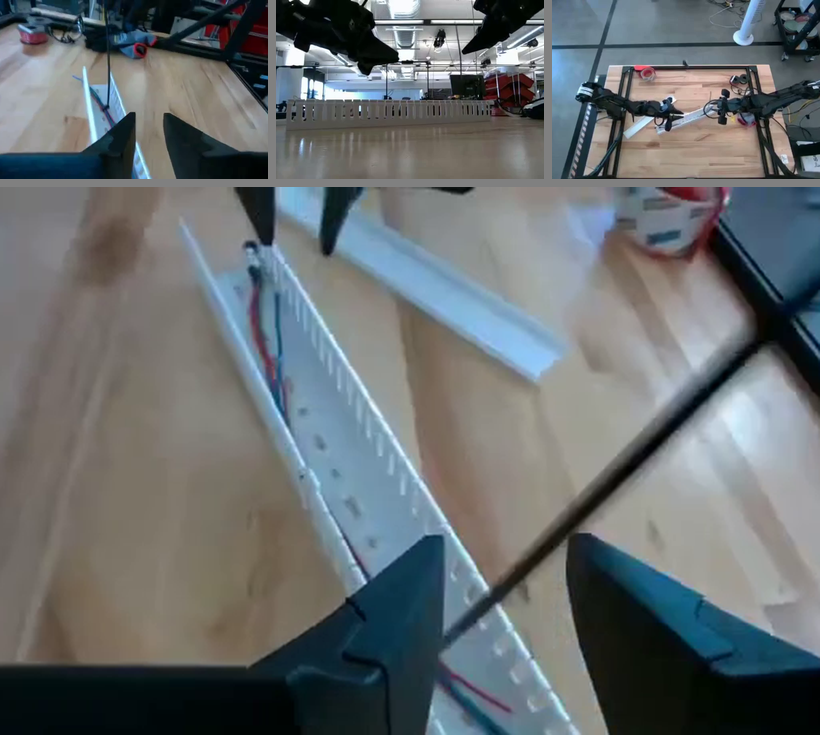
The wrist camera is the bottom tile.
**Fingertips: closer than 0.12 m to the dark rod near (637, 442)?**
No

